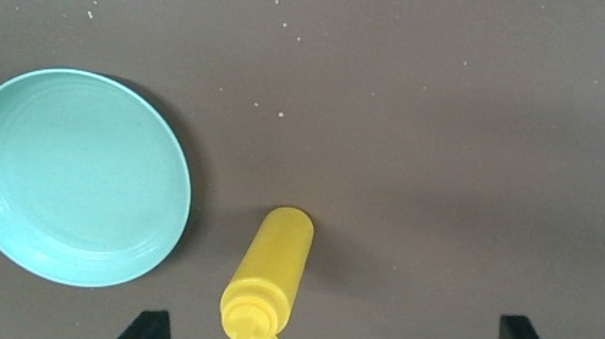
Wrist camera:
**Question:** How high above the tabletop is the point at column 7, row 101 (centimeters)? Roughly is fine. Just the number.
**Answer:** 2

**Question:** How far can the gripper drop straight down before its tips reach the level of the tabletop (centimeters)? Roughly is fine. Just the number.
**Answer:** 32

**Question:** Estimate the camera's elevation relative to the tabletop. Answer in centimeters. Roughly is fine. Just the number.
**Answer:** 46

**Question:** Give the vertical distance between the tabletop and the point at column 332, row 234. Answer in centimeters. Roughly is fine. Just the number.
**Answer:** 0

